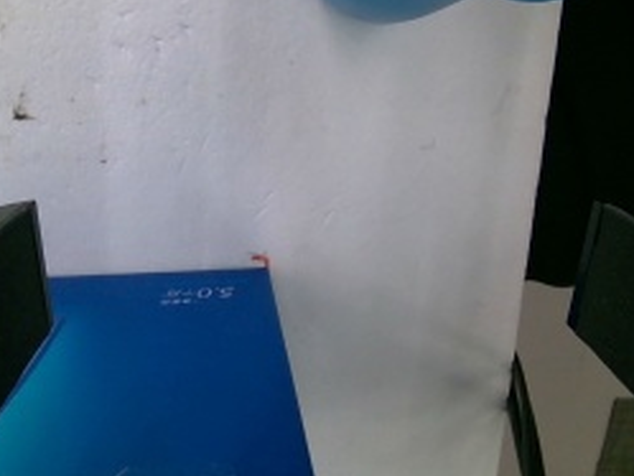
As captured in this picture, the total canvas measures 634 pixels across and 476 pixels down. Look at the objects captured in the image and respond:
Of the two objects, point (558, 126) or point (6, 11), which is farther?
point (558, 126)

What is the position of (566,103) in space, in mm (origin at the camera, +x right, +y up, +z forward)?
(143, 79, 332)

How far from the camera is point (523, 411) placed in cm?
32.8

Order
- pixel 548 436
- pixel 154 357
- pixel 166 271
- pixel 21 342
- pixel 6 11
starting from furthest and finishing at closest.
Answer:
pixel 548 436 → pixel 166 271 → pixel 6 11 → pixel 154 357 → pixel 21 342

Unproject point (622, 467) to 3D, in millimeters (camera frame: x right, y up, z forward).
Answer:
(649, -489, 1272)

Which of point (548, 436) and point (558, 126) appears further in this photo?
point (548, 436)

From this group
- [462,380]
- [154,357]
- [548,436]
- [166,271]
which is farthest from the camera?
[548,436]

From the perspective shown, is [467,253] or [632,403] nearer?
[467,253]

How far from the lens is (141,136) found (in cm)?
25.5

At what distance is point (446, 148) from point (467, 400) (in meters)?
0.153

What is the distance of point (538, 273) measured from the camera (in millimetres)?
416

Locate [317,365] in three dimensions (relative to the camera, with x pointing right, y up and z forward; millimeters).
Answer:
(-1, -71, 314)

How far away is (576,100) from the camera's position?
33.3 centimetres

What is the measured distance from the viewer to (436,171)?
28.8 cm

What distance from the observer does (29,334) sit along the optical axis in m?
0.090

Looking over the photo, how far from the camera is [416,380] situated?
32.9cm

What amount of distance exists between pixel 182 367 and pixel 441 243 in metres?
0.160

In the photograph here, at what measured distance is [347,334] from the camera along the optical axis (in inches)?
12.23

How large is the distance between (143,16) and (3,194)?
0.358 ft

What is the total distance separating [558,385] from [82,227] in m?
1.138

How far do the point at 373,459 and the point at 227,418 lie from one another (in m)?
0.194

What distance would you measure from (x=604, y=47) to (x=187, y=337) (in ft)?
0.912

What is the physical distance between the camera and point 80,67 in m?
0.240
